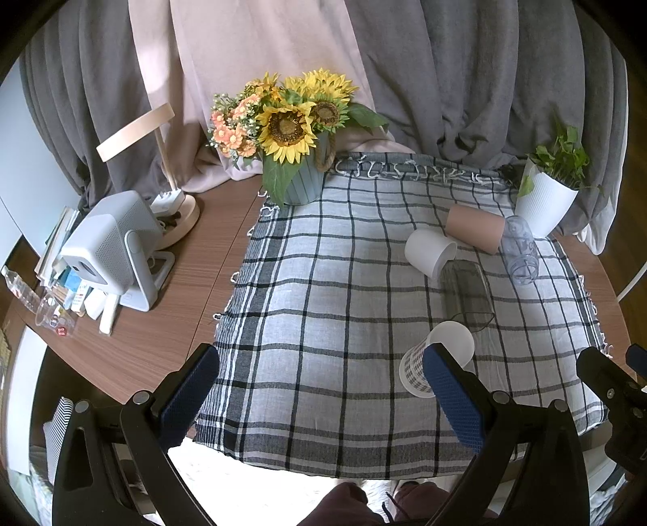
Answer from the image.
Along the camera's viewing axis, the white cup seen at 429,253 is 13.0 inches out.
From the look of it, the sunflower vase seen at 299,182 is 18.1 inches from the camera.
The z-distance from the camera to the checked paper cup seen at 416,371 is 9.7 inches.
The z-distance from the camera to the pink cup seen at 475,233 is 14.5 inches.
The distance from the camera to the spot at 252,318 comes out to 14.0 inches.
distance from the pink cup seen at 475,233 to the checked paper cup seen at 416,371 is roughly 10.6 inches
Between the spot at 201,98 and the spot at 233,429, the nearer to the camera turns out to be the spot at 233,429.
